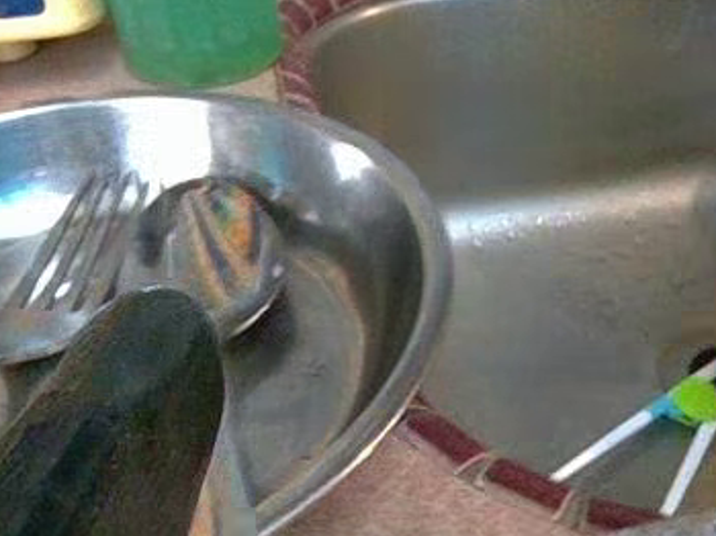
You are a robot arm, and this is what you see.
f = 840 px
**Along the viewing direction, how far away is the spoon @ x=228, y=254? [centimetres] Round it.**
Approx. 20 centimetres.

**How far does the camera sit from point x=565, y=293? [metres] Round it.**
Approx. 0.44 metres.

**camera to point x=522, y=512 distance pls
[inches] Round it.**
Approx. 6 inches.

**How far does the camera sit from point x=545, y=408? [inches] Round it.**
Approx. 15 inches.

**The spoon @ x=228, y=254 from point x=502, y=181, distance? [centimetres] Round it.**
Approx. 29 centimetres.

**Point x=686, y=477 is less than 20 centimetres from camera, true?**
No.

